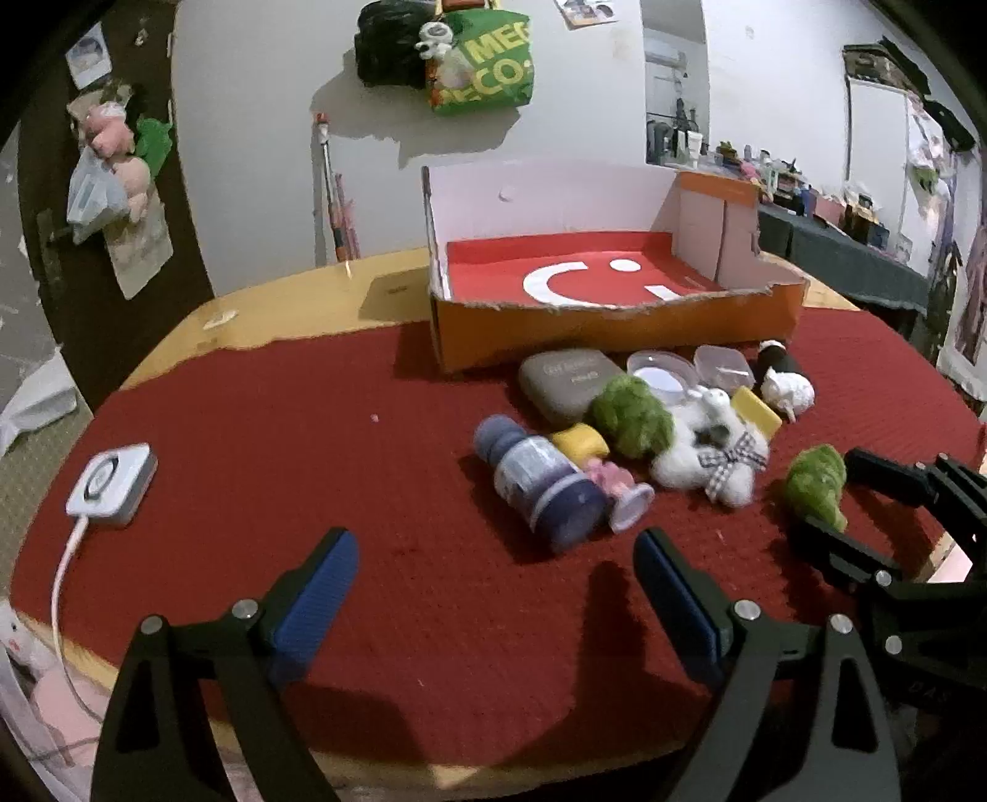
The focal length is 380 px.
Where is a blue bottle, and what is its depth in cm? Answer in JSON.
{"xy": [543, 488], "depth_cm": 12.3}
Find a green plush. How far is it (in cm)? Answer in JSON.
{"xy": [633, 419], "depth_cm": 14.8}
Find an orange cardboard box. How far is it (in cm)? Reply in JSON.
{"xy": [617, 320], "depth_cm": 18.8}
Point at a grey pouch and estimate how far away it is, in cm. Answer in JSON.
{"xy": [565, 382], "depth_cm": 17.6}
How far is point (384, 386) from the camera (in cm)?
21.6
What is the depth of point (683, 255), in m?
0.360
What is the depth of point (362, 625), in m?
0.112
